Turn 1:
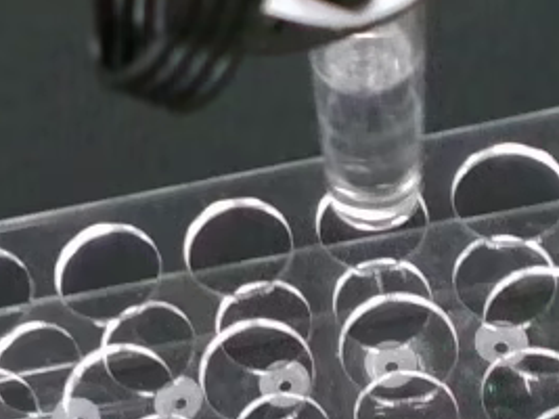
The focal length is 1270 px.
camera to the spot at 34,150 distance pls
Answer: about 32.4 cm
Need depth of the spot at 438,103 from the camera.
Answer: about 31.6 cm
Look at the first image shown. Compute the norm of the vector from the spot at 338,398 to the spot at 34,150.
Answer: about 10.6 cm
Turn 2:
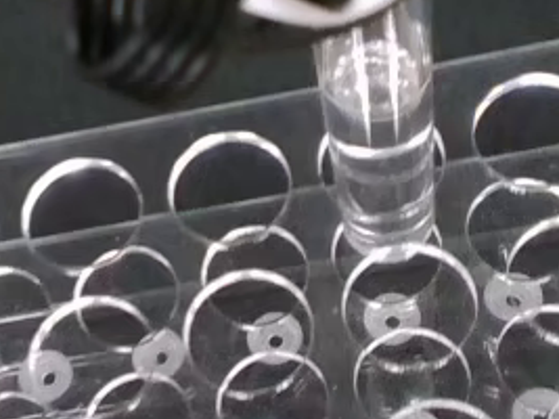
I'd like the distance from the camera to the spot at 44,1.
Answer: about 30.6 cm
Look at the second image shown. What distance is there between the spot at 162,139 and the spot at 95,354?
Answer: about 6.5 cm
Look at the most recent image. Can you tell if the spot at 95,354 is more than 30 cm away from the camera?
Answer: nope
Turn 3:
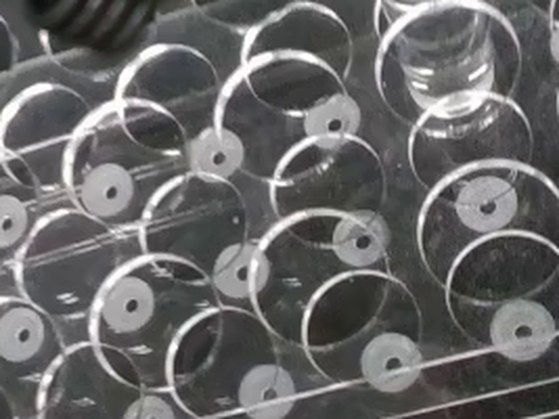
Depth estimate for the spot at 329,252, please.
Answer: about 24.7 cm
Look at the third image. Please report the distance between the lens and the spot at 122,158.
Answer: about 25.9 cm
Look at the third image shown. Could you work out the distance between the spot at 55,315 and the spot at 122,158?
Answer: about 3.5 cm
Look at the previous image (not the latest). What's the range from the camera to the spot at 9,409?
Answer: about 25.3 cm
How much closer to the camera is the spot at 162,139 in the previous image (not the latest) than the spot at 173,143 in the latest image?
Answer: 5.1 cm
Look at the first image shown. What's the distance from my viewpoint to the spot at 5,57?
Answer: about 33.9 cm
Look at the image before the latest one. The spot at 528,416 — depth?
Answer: about 24.6 cm
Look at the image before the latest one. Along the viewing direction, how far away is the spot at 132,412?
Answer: about 25.1 cm
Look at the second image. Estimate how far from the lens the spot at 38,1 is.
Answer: about 30.6 cm
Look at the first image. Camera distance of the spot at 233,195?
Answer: about 23.4 cm
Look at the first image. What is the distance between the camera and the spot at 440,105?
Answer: about 31.6 cm
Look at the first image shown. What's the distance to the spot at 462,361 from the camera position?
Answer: about 27.3 cm
